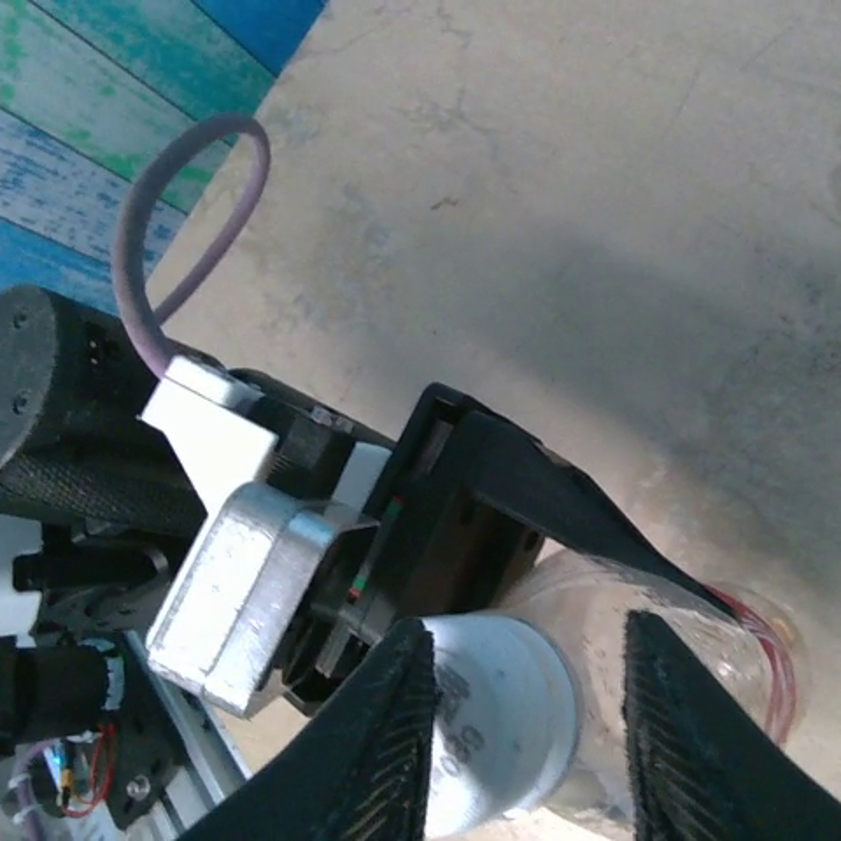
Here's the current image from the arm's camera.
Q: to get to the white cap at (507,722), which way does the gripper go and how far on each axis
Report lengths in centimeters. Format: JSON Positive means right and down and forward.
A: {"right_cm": -0.3, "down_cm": 1.4, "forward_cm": -0.1}
